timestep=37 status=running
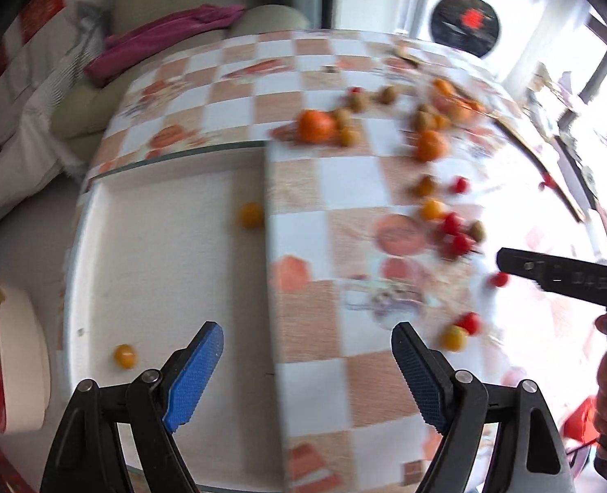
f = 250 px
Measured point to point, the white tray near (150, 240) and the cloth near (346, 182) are 7.9 inches apart.
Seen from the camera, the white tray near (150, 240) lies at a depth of 8.4 inches.
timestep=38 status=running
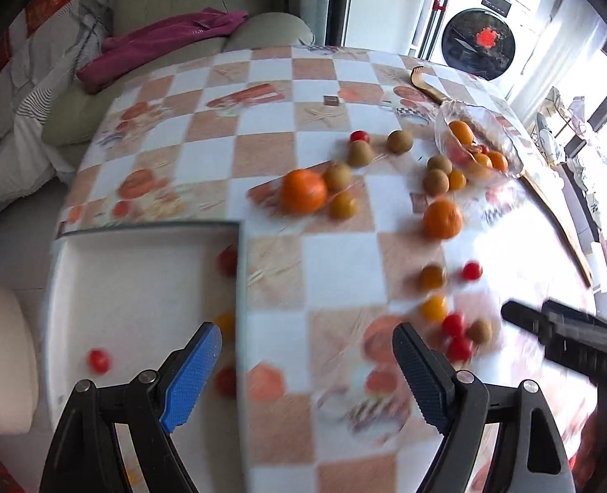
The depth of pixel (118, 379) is 5.9 inches.
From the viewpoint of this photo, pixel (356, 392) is 6.4 inches away.
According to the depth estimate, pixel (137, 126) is 10.7 inches from the camera.
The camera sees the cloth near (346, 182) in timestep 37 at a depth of 9.4 inches.
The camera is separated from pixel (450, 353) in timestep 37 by 7.0 inches.
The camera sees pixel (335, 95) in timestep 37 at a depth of 11.5 inches.
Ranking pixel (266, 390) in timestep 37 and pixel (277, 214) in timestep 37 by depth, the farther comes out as pixel (277, 214) in timestep 37.
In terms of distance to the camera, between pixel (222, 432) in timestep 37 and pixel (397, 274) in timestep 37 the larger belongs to pixel (397, 274) in timestep 37.
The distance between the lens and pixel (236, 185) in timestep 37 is 9.2 inches.
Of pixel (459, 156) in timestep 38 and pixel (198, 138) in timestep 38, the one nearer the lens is pixel (459, 156) in timestep 38.
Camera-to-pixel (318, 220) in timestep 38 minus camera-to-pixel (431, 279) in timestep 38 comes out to 1.3 inches.
